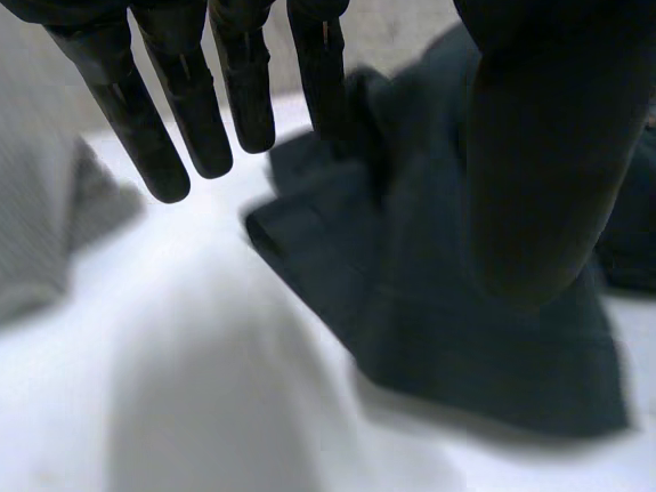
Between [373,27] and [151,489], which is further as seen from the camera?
[373,27]

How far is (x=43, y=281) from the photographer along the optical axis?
0.271 meters

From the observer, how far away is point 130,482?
167 mm

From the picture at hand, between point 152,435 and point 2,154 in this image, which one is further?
point 2,154

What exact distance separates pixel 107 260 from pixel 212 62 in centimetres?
46.6

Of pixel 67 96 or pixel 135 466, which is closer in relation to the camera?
pixel 135 466

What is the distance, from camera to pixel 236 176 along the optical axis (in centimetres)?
39.7

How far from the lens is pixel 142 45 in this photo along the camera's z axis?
0.626 metres

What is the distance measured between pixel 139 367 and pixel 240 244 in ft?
0.352

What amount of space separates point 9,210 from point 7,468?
183mm

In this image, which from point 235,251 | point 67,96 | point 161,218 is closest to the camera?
point 235,251

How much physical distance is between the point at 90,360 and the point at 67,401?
0.95 inches

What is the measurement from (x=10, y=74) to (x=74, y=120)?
0.089 metres

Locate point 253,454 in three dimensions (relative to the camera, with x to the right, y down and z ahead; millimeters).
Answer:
(-29, 83, 175)

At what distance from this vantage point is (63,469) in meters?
0.171

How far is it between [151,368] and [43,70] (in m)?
0.575

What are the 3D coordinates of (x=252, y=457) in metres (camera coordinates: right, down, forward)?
(-0.030, 0.083, 0.174)

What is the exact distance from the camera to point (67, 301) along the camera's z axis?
26.1 centimetres

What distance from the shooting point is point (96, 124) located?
2.133ft

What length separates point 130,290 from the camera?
0.877 feet

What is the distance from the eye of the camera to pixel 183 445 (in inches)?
7.03

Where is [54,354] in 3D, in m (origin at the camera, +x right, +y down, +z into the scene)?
(-0.139, 0.055, 0.222)

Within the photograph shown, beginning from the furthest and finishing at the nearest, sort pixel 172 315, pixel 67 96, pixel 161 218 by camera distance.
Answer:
pixel 67 96 > pixel 161 218 > pixel 172 315
